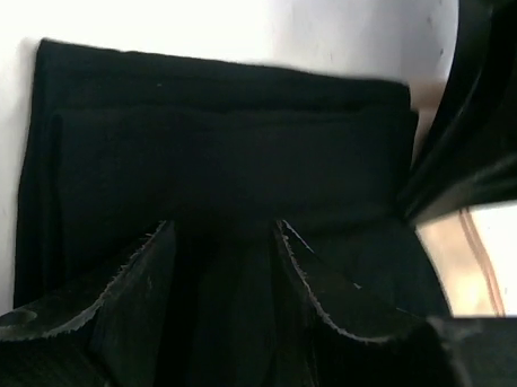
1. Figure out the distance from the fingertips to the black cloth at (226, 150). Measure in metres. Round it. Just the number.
0.03
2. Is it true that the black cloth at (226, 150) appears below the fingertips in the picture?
no
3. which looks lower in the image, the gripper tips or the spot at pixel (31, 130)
the gripper tips
